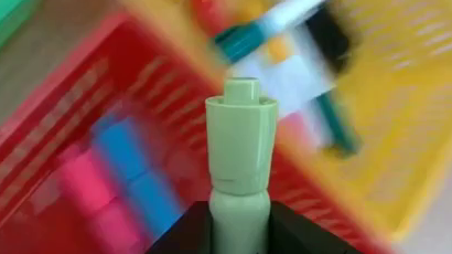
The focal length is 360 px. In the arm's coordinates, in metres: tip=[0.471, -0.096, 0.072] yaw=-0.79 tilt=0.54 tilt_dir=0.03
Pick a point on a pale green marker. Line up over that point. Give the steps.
Pale green marker: at (243, 113)
Going straight down, the gripper lands at: (174, 197)
Error right in the picture: about -0.014 m (measured parallel to the ground, though from here the point appears right of the landing spot)
Error up in the picture: about 0.026 m
Picture right, in the arm's axes = (cos(yaw), sin(yaw)) = (cos(-0.79), sin(-0.79)) = (0.704, -0.710)
Picture up, in the arm's axes = (-sin(yaw), cos(yaw)) = (0.710, 0.704)
Move = error right * picture right + error up * picture up = -0.014 * (0.704, -0.710) + 0.026 * (0.710, 0.704) = (0.009, 0.028) m
Goal = tip + move = (0.471, -0.096) + (0.009, 0.028) = (0.480, -0.068) m
Length of the move = sqrt(0.009^2 + 0.028^2) = 0.029 m
Lined up already (within 0.02 m)? 0.029 >= 0.02, so no
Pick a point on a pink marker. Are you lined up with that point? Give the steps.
Pink marker: at (83, 173)
Going straight down, the gripper lands at: (174, 197)
Error right in the picture: about -0.041 m
Error up in the picture: about 0.011 m
Picture right, in the arm's axes = (cos(yaw), sin(yaw)) = (cos(-0.79), sin(-0.79)) = (0.704, -0.710)
Picture up, in the arm's axes = (-sin(yaw), cos(yaw)) = (0.710, 0.704)
Move = error right * picture right + error up * picture up = -0.041 * (0.704, -0.710) + 0.011 * (0.710, 0.704) = (-0.021, 0.037) m
Goal = tip + move = (0.471, -0.096) + (-0.021, 0.037) = (0.450, -0.059) m
Length of the move = sqrt((-0.021)^2 + 0.037^2) = 0.043 m
Lined up (within 0.02 m)? 0.043 >= 0.02, so no
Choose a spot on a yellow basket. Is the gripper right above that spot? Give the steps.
Yellow basket: at (419, 83)
Going straight down, the gripper lands at: (174, 197)
Error right in the picture: about 0.138 m
Error up in the picture: about 0.061 m
Picture right, in the arm's axes = (cos(yaw), sin(yaw)) = (cos(-0.79), sin(-0.79)) = (0.704, -0.710)
Picture up, in the arm's axes = (-sin(yaw), cos(yaw)) = (0.710, 0.704)
Move = error right * picture right + error up * picture up = 0.138 * (0.704, -0.710) + 0.061 * (0.710, 0.704) = (0.140, -0.055) m
Goal = tip + move = (0.471, -0.096) + (0.140, -0.055) = (0.611, -0.151) m
Length of the move = sqrt(0.140^2 + (-0.055)^2) = 0.150 m
Lined up (within 0.02 m)? 0.150 >= 0.02, so no
